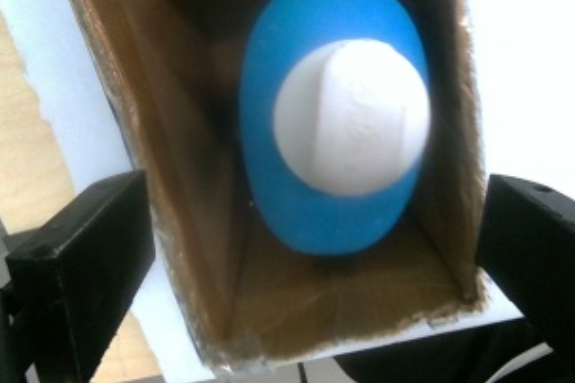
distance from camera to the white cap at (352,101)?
80 millimetres
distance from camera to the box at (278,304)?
167 millimetres
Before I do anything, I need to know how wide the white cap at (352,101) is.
32 millimetres
